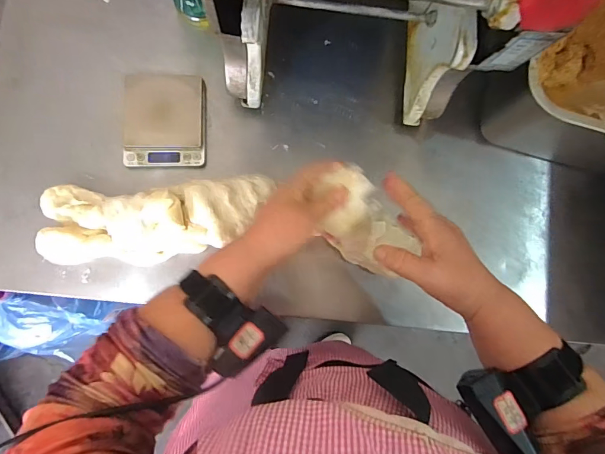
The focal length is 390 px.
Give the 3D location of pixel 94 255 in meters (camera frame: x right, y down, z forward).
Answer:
(-0.254, 0.034, 0.472)

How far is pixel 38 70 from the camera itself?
0.517 meters

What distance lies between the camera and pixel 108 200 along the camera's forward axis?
47.1cm

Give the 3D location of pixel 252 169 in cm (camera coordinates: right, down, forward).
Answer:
(-7.0, -8.0, 53.4)

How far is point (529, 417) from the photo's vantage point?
31.7 centimetres

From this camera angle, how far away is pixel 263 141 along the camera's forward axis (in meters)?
0.541

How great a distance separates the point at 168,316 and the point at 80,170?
1.016ft

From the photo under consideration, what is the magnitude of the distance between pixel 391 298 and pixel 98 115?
47.5cm

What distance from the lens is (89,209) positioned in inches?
18.30

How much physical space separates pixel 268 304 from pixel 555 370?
368 millimetres

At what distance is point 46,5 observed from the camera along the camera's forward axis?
0.514 m

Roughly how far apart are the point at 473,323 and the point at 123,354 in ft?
0.960

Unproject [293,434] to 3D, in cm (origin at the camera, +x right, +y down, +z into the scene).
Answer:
(-0.6, 13.7, 25.6)

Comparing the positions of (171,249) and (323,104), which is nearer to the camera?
(171,249)

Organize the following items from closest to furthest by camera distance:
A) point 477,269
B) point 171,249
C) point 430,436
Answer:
point 430,436 < point 477,269 < point 171,249

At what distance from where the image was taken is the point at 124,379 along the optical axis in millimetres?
301

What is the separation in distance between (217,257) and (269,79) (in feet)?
1.027

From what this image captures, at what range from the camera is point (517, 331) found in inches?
12.82

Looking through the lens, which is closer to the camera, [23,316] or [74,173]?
[74,173]

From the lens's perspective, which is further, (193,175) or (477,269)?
(193,175)

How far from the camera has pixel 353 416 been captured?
0.876 feet

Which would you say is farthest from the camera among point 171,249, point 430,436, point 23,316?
point 23,316

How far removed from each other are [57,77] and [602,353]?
190.6 centimetres
